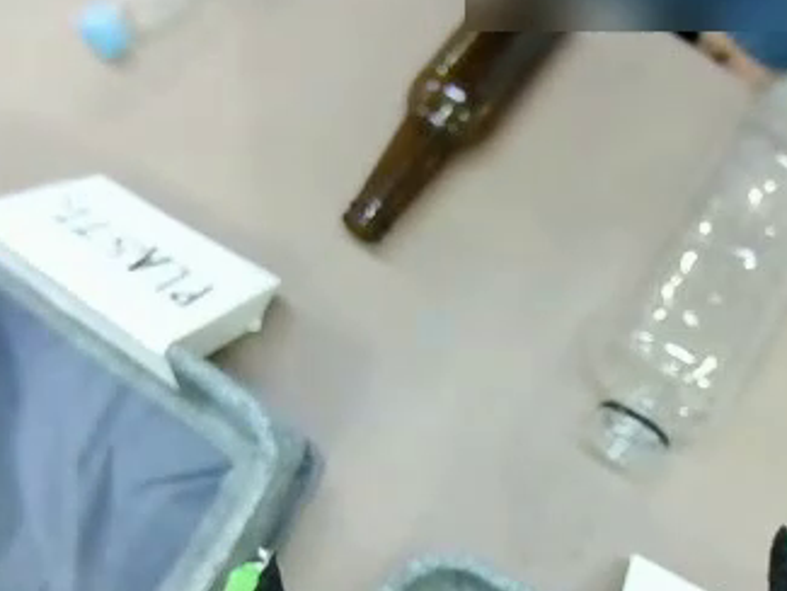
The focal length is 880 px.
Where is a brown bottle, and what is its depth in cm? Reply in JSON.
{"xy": [458, 95], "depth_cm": 45.8}
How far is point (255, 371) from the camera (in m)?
0.457
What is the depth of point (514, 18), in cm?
48.2
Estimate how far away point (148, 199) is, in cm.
47.5
